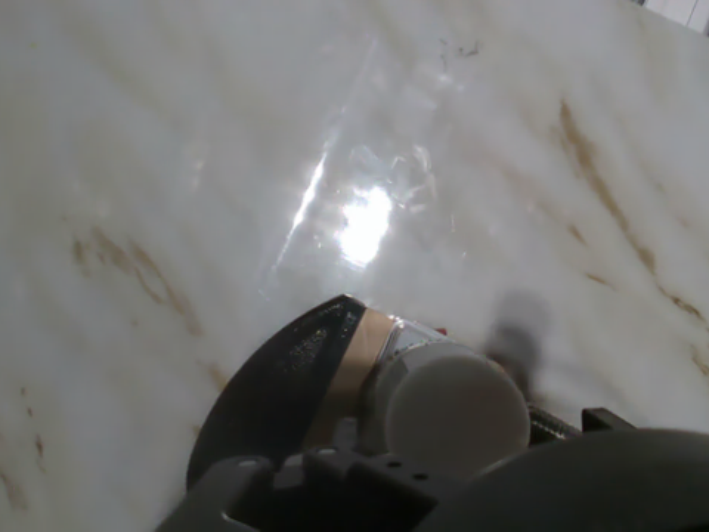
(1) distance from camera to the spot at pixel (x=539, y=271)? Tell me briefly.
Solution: Looks like 33.4 cm.
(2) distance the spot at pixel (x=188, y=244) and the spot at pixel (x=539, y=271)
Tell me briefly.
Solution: About 17.4 cm, straight-line.
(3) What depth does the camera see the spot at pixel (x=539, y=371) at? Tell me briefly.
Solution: Around 33.2 cm.
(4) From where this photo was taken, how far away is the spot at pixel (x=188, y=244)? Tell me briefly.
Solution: It's about 32.4 cm away.
